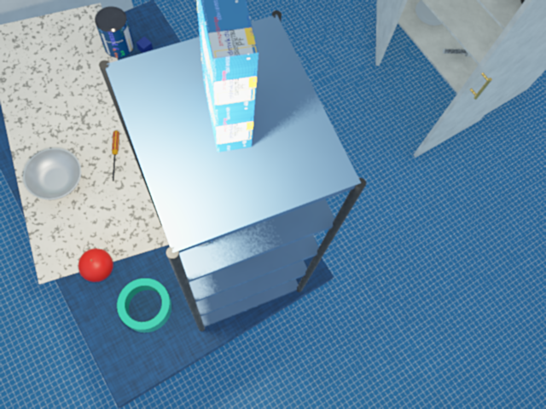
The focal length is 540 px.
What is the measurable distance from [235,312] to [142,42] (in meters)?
0.711

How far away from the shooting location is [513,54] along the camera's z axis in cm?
158.7

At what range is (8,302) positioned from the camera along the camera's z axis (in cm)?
178.8

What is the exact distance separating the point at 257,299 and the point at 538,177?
1440mm

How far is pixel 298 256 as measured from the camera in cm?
89.6

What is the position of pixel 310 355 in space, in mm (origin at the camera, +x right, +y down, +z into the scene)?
(123, 502, 1797)

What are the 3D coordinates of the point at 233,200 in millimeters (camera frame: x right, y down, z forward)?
(-44, -4, 604)

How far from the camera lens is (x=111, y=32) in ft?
4.157

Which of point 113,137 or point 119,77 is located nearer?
point 119,77

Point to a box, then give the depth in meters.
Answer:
(229, 70), 0.475 meters

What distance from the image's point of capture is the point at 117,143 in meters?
1.267

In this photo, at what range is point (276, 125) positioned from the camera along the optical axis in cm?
64.0

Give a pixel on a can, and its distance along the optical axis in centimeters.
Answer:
[114, 31], 126.7 centimeters

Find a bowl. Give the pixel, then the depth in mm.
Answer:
(52, 174), 1239 mm

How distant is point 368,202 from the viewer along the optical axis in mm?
2004

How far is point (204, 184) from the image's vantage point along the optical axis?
0.608m

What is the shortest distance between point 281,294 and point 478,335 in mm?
1005

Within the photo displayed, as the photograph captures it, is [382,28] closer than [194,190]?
No

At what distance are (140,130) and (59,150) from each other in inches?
27.25

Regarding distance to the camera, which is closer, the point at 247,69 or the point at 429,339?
the point at 247,69
